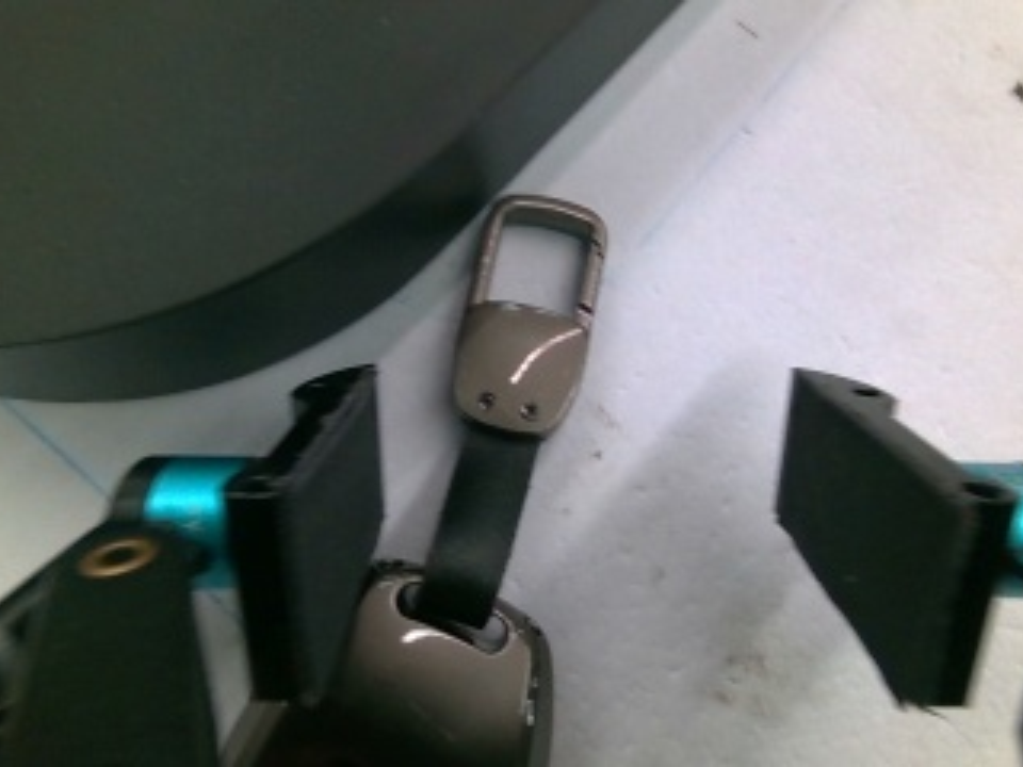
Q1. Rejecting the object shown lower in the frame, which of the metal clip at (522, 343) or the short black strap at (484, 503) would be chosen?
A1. The metal clip.

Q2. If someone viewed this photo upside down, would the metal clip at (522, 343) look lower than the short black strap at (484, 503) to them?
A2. Yes.

